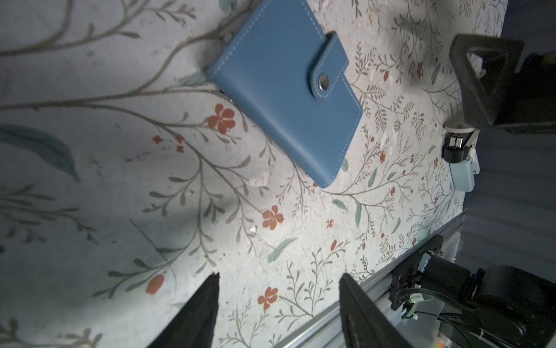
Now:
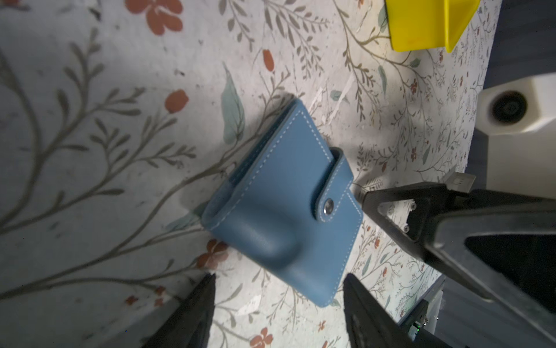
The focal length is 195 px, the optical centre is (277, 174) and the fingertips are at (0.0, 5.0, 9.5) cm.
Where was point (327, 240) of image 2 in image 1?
[325, 118]
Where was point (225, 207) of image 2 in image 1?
[222, 56]
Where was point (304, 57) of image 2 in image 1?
out of view
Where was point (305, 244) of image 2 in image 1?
[302, 115]
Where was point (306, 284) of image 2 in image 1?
[305, 158]
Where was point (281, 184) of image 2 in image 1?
[274, 45]
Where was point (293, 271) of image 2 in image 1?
[292, 141]
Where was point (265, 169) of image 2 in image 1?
[258, 28]
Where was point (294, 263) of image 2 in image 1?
[292, 133]
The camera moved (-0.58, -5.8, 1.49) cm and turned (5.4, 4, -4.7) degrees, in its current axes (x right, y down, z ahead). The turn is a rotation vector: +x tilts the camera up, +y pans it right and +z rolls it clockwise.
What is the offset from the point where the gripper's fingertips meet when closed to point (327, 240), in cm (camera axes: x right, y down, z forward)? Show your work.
In image 1: (325, 118)
Lens distortion: small, but non-square pixels can throw off triangulation
Estimated depth ≈ 12.0 cm
Right of the camera ≈ 3.1 cm
Down from the camera ≈ 3.8 cm
From the fingertips = (right, down, depth) − fingertips = (3.1, 3.8, 12.0) − (0.0, 5.0, 9.5) = (3.1, -1.2, 2.5) cm
Between the fingers? no
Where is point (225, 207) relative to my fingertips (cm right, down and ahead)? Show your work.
In image 1: (222, 56)
Lens distortion: small, but non-square pixels can throw off triangulation
Estimated depth ≈ 7.8 cm
Right of the camera = (x − centre x) × depth ÷ focal length = (225 − 277) × 7.8 ÷ 195 = -2.1 cm
Down from the camera = (y − centre y) × depth ÷ focal length = (207 − 174) × 7.8 ÷ 195 = 1.3 cm
From the fingertips = (right, down, depth) − fingertips = (-2.1, 1.3, 7.8) − (0.0, 5.0, 9.5) = (-2.1, -3.7, -1.7) cm
Between the fingers? no
